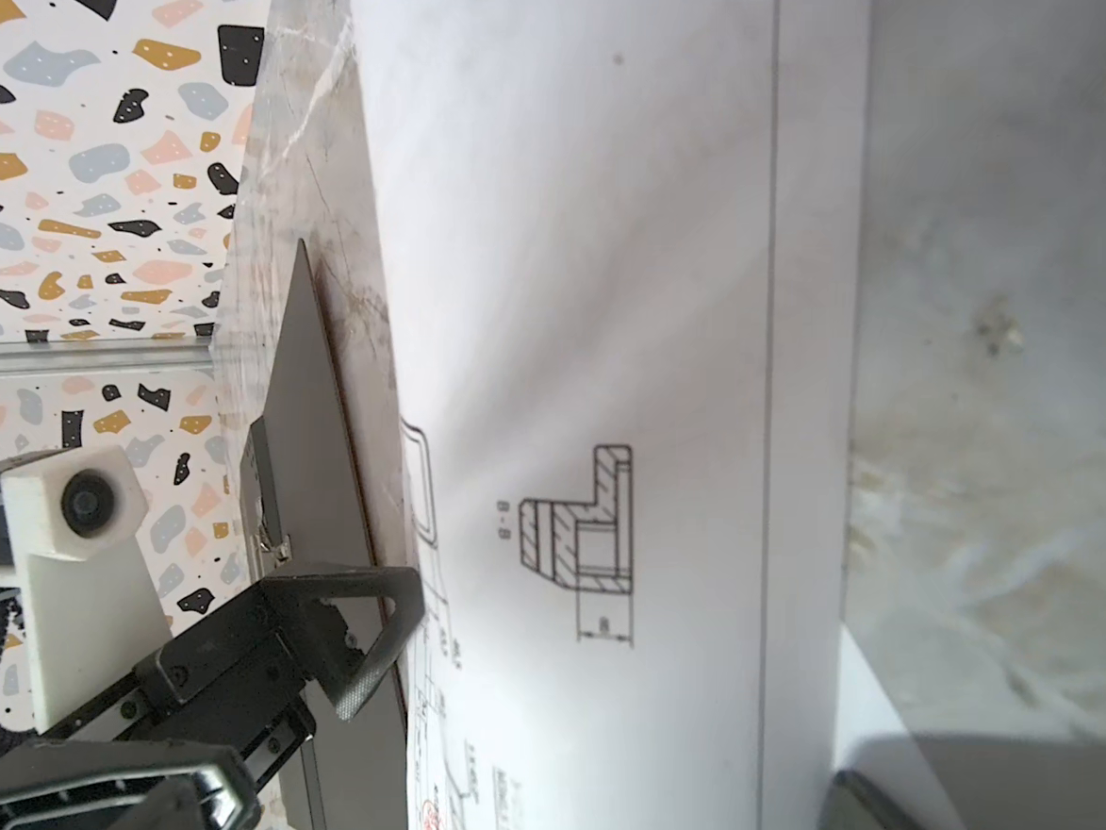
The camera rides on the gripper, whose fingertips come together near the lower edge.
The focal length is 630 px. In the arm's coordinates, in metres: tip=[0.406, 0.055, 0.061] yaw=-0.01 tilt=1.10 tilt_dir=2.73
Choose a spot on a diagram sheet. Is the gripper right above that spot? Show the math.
Diagram sheet: pixel (610, 500)
Spot straight below the gripper: (701, 731)
Offset right in the image ≈ -0.020 m
Offset up in the image ≈ 0.036 m
Image right, in the arm's axes = (cos(yaw), sin(yaw)) = (cos(-0.01), sin(-0.01)) = (1.000, -0.010)
Image up, in the arm's axes = (-sin(yaw), cos(yaw)) = (0.010, 1.000)
Move = offset right * image right + offset up * image up = -0.020 * (1.000, -0.010) + 0.036 * (0.010, 1.000) = (-0.020, 0.036) m
Target = tip + move = (0.406, 0.055) + (-0.020, 0.036) = (0.386, 0.091) m
Length of the move = sqrt((-0.020)^2 + 0.036^2) = 0.041 m
Lined up (within 0.02 m)? 0.041 >= 0.02, so no
